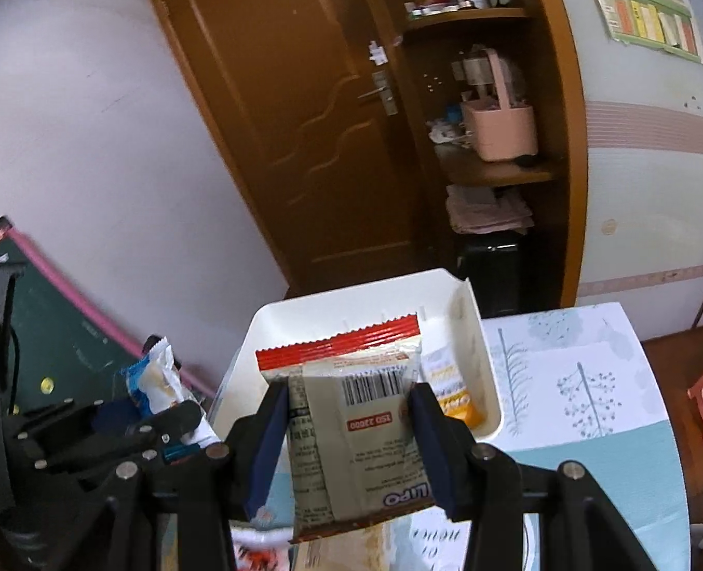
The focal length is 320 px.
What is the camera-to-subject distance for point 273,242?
5.335 feet

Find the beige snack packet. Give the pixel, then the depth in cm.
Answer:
(354, 438), 9.9 cm

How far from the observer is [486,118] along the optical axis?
672 millimetres

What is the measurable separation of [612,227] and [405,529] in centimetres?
85.0

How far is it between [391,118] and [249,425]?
129.5cm

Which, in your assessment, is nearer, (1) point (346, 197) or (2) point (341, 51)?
(2) point (341, 51)

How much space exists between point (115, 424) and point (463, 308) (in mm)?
399

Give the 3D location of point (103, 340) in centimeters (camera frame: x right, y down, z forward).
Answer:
(-53.5, 10.9, 52.2)

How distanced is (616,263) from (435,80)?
35.10 inches

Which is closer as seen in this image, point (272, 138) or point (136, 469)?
point (136, 469)

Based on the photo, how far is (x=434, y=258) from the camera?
5.070 feet

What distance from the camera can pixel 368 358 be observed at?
4.66 inches

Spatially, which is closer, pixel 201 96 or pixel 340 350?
pixel 340 350

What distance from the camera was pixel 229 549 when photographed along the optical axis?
0.138 ft

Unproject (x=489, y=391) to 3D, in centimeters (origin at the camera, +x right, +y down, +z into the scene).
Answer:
(13.5, 10.1, 27.5)

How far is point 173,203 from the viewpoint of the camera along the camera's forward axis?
3.382ft

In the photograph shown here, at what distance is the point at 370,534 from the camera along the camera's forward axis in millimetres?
220

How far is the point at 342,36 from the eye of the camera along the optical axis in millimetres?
943
